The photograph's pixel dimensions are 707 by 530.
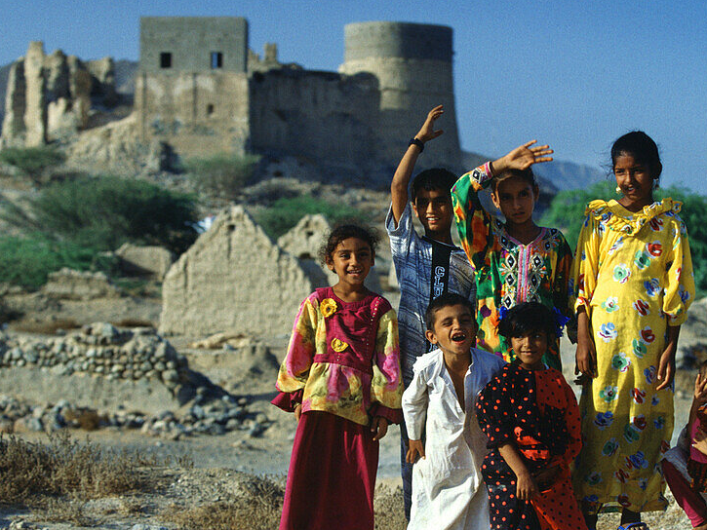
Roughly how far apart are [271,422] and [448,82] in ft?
126

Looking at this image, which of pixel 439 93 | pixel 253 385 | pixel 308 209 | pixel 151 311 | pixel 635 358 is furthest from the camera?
pixel 439 93

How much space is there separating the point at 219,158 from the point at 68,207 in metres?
9.18

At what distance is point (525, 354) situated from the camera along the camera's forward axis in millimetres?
3062

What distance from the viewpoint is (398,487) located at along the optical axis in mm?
5991

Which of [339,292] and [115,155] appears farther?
[115,155]

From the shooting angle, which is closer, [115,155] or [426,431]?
[426,431]

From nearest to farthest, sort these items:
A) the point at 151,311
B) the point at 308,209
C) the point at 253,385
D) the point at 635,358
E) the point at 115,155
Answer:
the point at 635,358
the point at 253,385
the point at 151,311
the point at 308,209
the point at 115,155

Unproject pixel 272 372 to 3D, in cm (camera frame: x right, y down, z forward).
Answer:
(-92, 123, 1046)

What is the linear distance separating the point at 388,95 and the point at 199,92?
9679 mm

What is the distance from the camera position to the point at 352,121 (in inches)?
1688

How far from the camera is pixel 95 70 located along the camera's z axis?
43533 millimetres

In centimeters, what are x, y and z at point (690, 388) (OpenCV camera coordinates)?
(344, 126, 929)

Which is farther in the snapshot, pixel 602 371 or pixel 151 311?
pixel 151 311

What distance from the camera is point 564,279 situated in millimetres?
3475

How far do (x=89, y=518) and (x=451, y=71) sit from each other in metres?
42.7

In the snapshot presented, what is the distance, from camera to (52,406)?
8955 millimetres

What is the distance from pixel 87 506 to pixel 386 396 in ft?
9.08

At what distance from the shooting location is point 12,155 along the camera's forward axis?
36.3m

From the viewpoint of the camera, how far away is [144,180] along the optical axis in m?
35.4

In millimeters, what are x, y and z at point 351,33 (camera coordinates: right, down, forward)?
(-88, -11478, 46049)

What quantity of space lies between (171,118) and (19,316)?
79.8 feet

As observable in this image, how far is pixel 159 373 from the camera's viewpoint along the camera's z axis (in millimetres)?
9011
